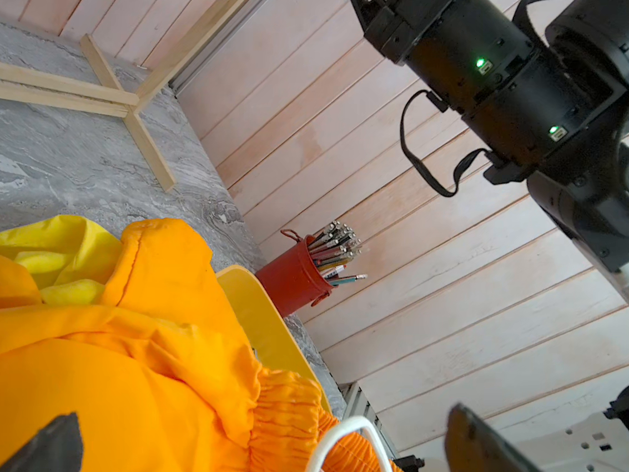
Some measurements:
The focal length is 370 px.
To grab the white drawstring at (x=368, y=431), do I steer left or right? Right.
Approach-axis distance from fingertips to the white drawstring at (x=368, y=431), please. About 1.9 inches.
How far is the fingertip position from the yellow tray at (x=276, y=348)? About 17.5 inches.
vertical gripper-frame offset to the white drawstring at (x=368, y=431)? 2.9 inches down.
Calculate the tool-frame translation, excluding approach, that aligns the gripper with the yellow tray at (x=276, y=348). 0.8 inches right, 12.0 inches down.
